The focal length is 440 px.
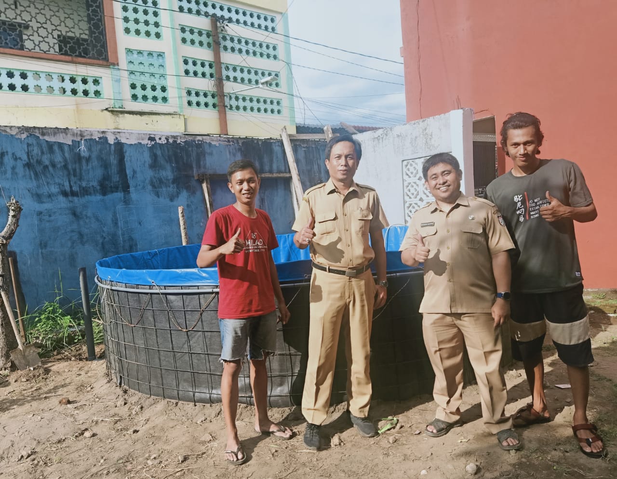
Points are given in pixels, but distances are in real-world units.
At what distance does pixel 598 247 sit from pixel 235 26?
1022 cm

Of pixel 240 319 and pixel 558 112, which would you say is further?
pixel 558 112

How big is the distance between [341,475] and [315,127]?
14.3 m

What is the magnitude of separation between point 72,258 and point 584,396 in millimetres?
5959

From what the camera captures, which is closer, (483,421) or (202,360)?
(483,421)

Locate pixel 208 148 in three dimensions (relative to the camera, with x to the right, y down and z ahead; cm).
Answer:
(-171, -156, 759)

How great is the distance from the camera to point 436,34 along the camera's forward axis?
7.08 meters

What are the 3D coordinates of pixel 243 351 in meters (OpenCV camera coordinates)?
(-0.37, 0.64, 2.55)

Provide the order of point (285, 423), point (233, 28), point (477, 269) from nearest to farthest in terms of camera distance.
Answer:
point (477, 269)
point (285, 423)
point (233, 28)

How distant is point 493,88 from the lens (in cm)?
630

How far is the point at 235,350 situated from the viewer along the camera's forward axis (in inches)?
98.7

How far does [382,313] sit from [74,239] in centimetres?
475

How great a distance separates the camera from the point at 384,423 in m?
2.83

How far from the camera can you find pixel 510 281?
2.39m

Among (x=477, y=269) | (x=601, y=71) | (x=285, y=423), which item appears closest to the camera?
(x=477, y=269)

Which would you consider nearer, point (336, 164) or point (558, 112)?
point (336, 164)

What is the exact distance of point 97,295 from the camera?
568 centimetres

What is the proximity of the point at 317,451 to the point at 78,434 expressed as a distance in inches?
65.4

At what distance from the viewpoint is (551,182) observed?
2.32 metres

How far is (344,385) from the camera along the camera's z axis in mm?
3129

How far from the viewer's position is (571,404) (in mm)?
2869

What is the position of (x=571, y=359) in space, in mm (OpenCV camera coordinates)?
(1394, 638, 2348)

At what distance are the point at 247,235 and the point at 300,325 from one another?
2.85 feet
